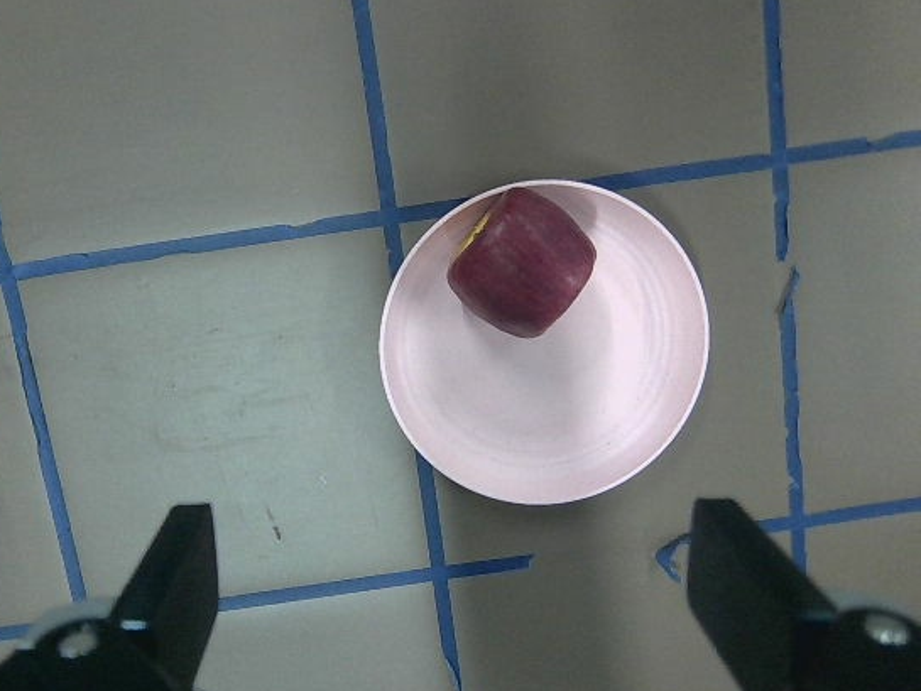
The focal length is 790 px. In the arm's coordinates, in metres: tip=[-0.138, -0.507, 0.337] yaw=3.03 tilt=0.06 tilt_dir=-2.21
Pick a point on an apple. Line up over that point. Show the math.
Apple: at (519, 259)
Where the gripper would land: (409, 313)
Gap right in the picture: about 0.055 m
Gap up in the picture: about 0.035 m
Picture right, in the arm's axes = (cos(yaw), sin(yaw)) = (cos(3.03), sin(3.03)) = (-0.994, 0.111)
Picture up, in the arm's axes = (-sin(yaw), cos(yaw)) = (-0.111, -0.994)
Move = gap right * picture right + gap up * picture up = 0.055 * (-0.994, 0.111) + 0.035 * (-0.111, -0.994) = (-0.059, -0.029) m
Goal = tip + move = (-0.138, -0.507) + (-0.059, -0.029) = (-0.197, -0.536) m
Length of the move = sqrt((-0.059)^2 + (-0.029)^2) = 0.066 m
Lined up before moving (within 0.02 m)? 0.066 >= 0.02, so no
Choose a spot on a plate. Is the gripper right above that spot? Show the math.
Plate: at (568, 419)
Where the gripper would land: (409, 313)
Gap right in the picture: about 0.099 m
Gap up in the picture: about -0.071 m
Picture right, in the arm's axes = (cos(yaw), sin(yaw)) = (cos(3.03), sin(3.03)) = (-0.994, 0.111)
Picture up, in the arm's axes = (-sin(yaw), cos(yaw)) = (-0.111, -0.994)
Move = gap right * picture right + gap up * picture up = 0.099 * (-0.994, 0.111) + (-0.071) * (-0.111, -0.994) = (-0.091, 0.082) m
Goal = tip + move = (-0.138, -0.507) + (-0.091, 0.082) = (-0.229, -0.425) m
Length of the move = sqrt((-0.091)^2 + 0.082^2) = 0.122 m
Lined up (within 0.02 m)? 0.122 >= 0.02, so no
